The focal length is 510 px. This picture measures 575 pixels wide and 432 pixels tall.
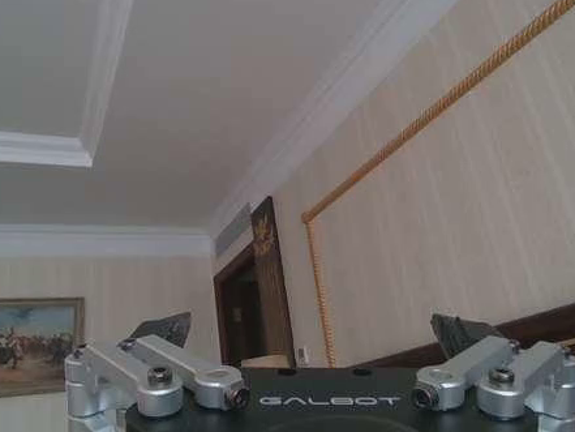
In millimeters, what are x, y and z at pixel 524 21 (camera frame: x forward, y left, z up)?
(1508, -711, 583)

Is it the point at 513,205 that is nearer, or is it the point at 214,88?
the point at 513,205

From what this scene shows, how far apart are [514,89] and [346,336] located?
1285 mm

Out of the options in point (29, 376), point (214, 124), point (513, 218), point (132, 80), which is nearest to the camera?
point (513, 218)

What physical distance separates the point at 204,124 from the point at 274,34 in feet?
2.425

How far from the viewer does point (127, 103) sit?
2.414m

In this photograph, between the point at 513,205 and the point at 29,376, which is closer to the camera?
the point at 513,205

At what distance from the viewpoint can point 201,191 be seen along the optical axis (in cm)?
346.8

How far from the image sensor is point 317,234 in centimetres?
259.1

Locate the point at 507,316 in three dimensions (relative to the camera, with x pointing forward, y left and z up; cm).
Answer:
(153.1, -66.1, -30.1)

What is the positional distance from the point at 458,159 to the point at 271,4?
36.58 inches

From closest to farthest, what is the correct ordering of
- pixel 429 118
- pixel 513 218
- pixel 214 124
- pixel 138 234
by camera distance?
pixel 513 218
pixel 429 118
pixel 214 124
pixel 138 234

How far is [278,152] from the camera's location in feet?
9.766

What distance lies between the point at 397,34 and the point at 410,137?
1.444 feet

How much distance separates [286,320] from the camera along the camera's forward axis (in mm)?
2843

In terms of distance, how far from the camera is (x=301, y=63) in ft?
7.680

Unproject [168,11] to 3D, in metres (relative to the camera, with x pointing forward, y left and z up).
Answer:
(1.911, 0.450, 0.777)

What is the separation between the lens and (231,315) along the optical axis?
12.595 feet

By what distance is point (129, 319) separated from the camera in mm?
3635

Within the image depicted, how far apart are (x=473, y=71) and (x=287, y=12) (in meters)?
0.778

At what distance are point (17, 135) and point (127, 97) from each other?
2.600 ft

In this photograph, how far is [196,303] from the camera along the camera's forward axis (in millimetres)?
3895
